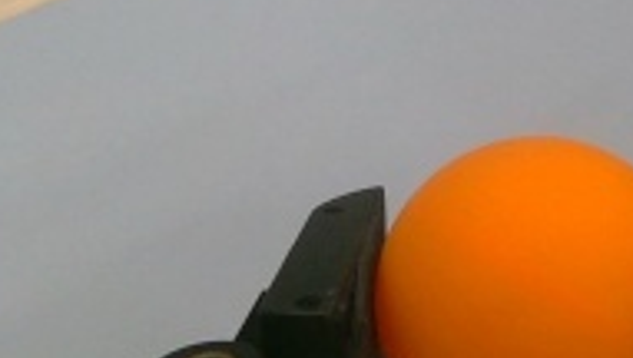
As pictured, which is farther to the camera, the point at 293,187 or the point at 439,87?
the point at 439,87

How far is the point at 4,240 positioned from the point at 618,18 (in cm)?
29.5

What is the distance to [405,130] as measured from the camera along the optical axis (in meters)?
0.309

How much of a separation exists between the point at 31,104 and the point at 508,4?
0.722ft

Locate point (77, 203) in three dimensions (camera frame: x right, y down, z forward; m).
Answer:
(-0.085, 0.010, 0.285)

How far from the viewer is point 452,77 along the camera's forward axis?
12.93 inches

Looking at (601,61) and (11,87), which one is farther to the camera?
(601,61)

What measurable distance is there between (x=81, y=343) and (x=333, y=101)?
0.138 metres

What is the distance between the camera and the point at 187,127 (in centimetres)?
30.8

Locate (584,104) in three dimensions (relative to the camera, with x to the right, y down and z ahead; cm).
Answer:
(12.4, -3.5, 32.2)

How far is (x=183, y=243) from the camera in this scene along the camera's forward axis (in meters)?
0.276

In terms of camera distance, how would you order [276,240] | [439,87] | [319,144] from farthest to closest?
1. [439,87]
2. [319,144]
3. [276,240]

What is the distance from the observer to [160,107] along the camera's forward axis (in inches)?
12.34

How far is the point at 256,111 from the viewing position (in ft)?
1.028

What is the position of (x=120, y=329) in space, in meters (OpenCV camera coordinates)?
(-0.064, 0.051, 0.255)

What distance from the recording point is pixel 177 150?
0.301 meters

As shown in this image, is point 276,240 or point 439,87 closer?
point 276,240

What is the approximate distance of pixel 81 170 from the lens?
294mm

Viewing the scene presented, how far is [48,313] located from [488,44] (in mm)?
220

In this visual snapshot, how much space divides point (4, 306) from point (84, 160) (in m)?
0.064

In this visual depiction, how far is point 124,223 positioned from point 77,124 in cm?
5.1

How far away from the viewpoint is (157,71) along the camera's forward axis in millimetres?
325

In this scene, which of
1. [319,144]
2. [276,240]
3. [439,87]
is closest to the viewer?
[276,240]
